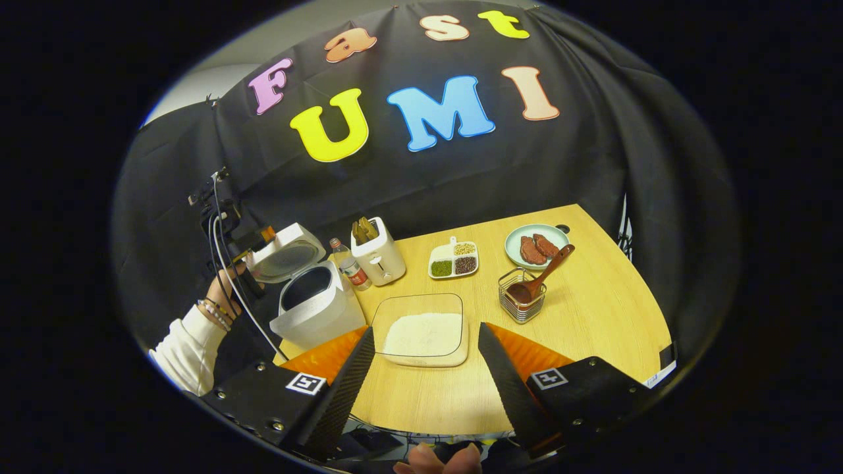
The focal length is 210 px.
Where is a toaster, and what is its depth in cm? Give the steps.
Location: (379, 253)
Edges: (358, 263), (394, 243)
Size in pixels = √((394 - 358)² + (263 - 243)²) = 41 px
Real size ≈ 13.1 cm
Distance from the camera = focal length · real size / size in pixels = 210 · 13.1 / 41 = 67.1 cm
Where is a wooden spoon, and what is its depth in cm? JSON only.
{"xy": [558, 259], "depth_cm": 31.8}
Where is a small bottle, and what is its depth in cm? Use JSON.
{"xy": [349, 266], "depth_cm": 63.8}
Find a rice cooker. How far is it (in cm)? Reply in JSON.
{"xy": [309, 303], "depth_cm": 42.5}
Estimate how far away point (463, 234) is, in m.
0.773
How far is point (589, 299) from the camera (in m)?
0.367
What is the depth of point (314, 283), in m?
0.592
